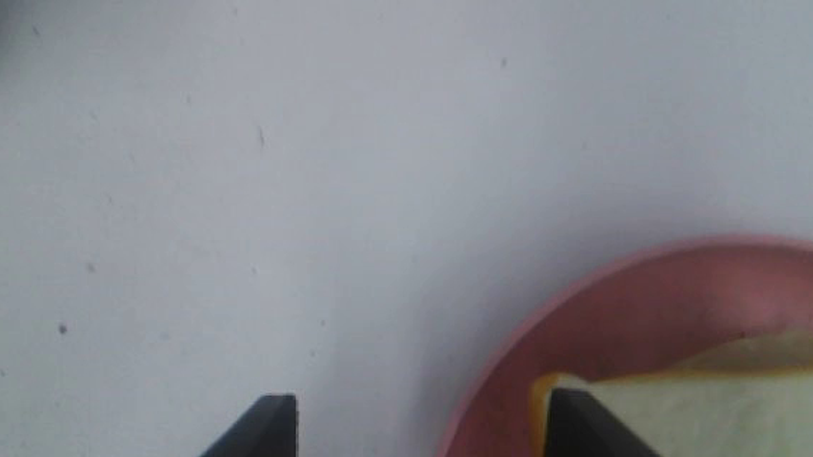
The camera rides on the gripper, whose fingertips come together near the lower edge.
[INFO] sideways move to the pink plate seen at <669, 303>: right 8 cm
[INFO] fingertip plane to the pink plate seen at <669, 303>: 9 cm
